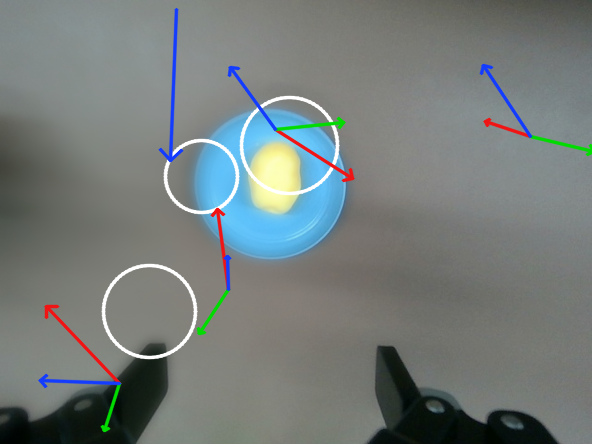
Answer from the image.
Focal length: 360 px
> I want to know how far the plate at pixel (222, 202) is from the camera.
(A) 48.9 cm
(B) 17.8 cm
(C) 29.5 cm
A
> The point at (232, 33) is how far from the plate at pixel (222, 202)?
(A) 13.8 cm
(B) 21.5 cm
B
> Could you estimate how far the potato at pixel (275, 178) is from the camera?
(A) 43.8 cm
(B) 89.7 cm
A
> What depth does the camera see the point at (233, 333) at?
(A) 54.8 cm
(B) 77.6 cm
A
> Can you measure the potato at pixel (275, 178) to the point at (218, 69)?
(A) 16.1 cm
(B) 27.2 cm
A
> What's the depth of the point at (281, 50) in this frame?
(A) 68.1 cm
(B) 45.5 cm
B
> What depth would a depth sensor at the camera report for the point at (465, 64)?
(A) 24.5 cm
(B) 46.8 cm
B
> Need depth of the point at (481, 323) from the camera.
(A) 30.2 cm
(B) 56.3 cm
B
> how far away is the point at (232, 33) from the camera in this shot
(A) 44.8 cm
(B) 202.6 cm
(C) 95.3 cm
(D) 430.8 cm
A
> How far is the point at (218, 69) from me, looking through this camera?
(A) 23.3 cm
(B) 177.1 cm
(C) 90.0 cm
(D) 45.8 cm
D
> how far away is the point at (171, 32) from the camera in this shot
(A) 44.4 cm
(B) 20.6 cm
A
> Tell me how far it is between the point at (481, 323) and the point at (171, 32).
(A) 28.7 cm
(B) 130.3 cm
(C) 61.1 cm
C
